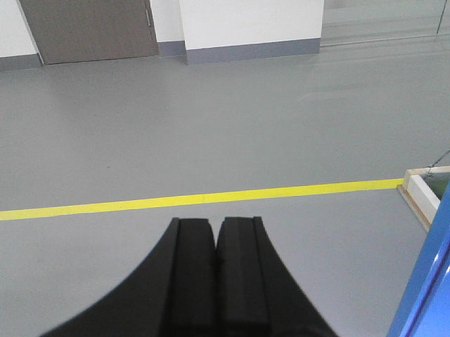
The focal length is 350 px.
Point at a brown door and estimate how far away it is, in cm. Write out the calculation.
Location: (92, 29)
Opposite edges: (31, 32), (155, 32)
Size in pixels = 155 − 31 = 124 px
Real size ≈ 98.4 cm
Distance from the camera = focal length × real size ÷ size in pixels = 350 × 98.4 ÷ 124 = 277.7 cm
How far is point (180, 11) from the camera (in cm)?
269.0
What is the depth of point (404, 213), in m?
1.263
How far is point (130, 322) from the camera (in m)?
0.076
